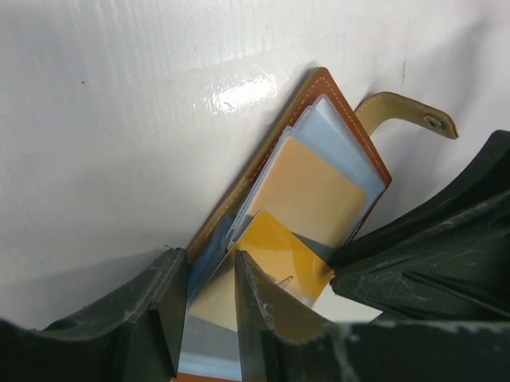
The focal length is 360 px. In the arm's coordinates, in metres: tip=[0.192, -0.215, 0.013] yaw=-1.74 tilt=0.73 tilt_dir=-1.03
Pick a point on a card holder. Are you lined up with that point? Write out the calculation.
Card holder: pixel (340, 142)
Spot straight below the gripper: (206, 247)
Error right in the image ≈ 0.071 m
Error up in the image ≈ 0.034 m
Image right, in the arm's axes = (cos(yaw), sin(yaw)) = (cos(-1.74), sin(-1.74)) = (-0.168, -0.986)
Image up, in the arm's axes = (-sin(yaw), cos(yaw)) = (0.986, -0.168)
Move = error right × image right + error up × image up = 0.071 × (-0.168, -0.986) + 0.034 × (0.986, -0.168) = (0.022, -0.076) m
Goal = tip + move = (0.192, -0.215) + (0.022, -0.076) = (0.214, -0.291) m
Length of the move = √(0.022² + (-0.076)²) = 0.079 m
Lined up (within 0.02 m)? 0.079 ≥ 0.02, so no
